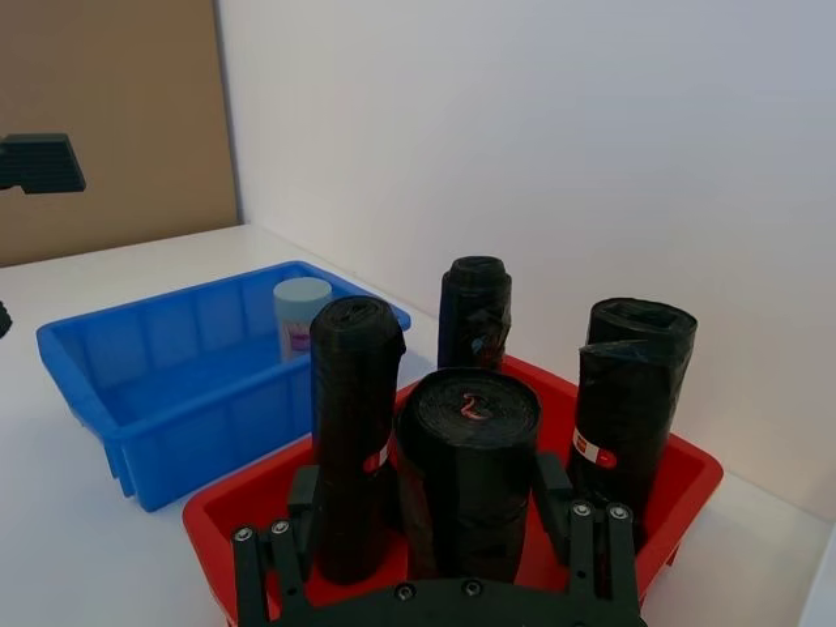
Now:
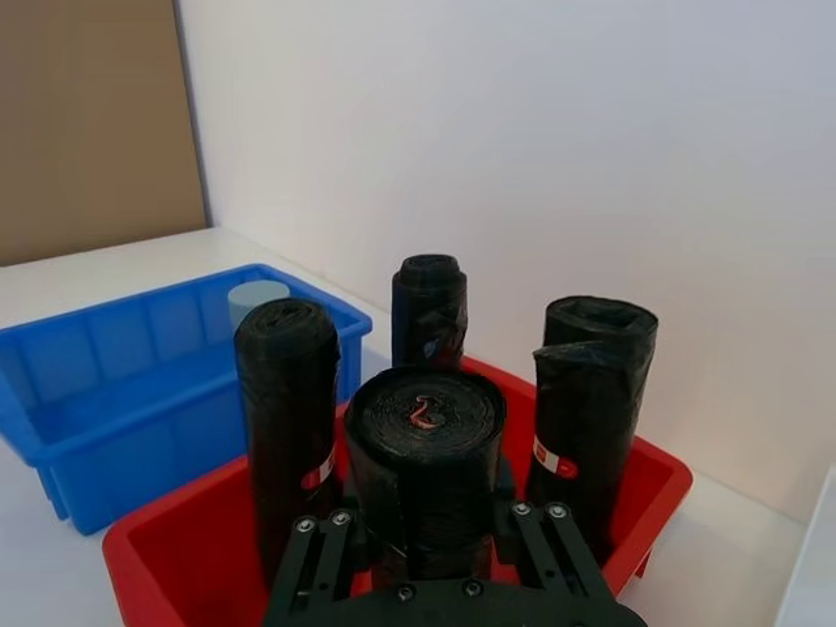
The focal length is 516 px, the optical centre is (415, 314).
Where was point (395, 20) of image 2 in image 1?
[436, 29]
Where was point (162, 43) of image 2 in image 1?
[203, 46]
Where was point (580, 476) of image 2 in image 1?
[619, 466]
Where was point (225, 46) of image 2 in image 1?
[264, 49]
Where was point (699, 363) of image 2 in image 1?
[728, 365]
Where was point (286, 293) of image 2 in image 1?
[329, 289]
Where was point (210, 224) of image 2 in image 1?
[242, 221]
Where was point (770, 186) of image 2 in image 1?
[803, 196]
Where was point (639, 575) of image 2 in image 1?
[669, 564]
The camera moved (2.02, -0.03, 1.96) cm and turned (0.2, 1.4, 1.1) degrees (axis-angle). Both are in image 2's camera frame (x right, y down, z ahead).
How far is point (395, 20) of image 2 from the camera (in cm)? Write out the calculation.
In image 1: (436, 29)
Lens distortion: small
With the camera's turn undone = (436, 29) rotated by (-0.2, -1.4, -1.1) degrees = (418, 31)
Disparity in x = 418 − 395 = 23 px
Pixels from centre = 418 − 415 = 3 px
Depth = (focal length × move right − pixels from centre × move ahead) / disparity = (516 × 2.02 − 3 × 1.96) / 23 = (1042.32 − 5.88) / 23 = 1036.44 / 23 = 45.1 cm
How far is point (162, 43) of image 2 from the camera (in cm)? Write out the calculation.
In image 1: (203, 46)
Lens distortion: small
With the camera's turn undone = (203, 46) rotated by (-0.2, -1.4, -1.1) degrees = (183, 50)
Disparity in x = 183 − 162 = 21 px
Pixels from centre = 183 − 415 = -232 px
Depth = (focal length × move right − pixels from centre × move ahead) / disparity = (516 × 2.02 − (-232) × 1.96) / 21 = (1042.32 − (-454.72)) / 21 = 1497.04 / 21 = 71.3 cm
